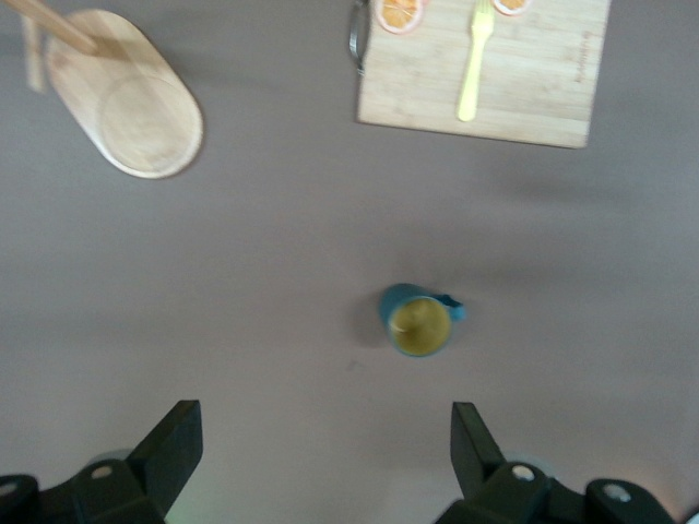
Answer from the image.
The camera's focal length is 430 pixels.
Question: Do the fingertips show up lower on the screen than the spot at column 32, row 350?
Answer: Yes

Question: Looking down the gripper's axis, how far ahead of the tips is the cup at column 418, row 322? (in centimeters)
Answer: Approximately 41.9 cm

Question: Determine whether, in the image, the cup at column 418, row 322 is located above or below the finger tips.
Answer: Above

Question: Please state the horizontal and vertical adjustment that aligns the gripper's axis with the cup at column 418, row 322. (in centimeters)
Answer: 10.1 cm to the right and 5.2 cm down

